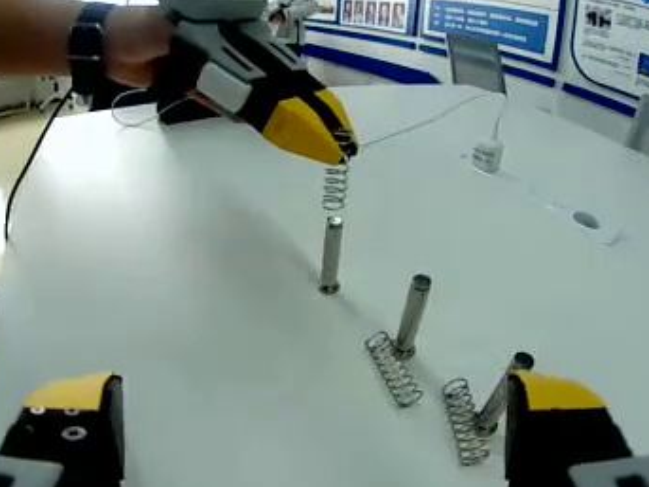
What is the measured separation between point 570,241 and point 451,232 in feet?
0.460

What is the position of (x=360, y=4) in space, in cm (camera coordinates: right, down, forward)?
(33.6, -212.0, 311.1)

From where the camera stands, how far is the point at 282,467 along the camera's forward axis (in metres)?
0.173

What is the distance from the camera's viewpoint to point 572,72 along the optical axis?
1.760m

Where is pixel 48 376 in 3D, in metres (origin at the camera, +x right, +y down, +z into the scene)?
(-0.166, 0.087, 0.192)

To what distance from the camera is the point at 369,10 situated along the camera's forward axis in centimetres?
303.4

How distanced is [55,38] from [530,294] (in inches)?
16.67

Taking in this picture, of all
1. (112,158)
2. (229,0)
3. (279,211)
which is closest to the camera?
(229,0)

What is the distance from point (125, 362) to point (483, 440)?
0.683 ft

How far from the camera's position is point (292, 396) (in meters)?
0.211

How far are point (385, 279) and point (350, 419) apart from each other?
0.130 metres

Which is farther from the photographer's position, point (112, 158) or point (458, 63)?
point (458, 63)

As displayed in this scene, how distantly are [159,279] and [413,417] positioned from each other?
20.3 centimetres

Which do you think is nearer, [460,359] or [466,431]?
[466,431]

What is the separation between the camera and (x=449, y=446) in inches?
7.33

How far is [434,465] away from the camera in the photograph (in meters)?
0.177

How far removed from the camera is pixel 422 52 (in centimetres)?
270.1

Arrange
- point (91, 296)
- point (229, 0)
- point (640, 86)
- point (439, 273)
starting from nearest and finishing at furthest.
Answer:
point (229, 0) < point (91, 296) < point (439, 273) < point (640, 86)

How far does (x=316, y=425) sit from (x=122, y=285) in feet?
0.581

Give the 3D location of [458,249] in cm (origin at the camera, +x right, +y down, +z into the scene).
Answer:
(12.2, 0.7, 35.0)

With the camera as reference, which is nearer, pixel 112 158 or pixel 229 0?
pixel 229 0

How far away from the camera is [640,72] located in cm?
140.0

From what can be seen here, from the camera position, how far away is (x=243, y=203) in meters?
0.395
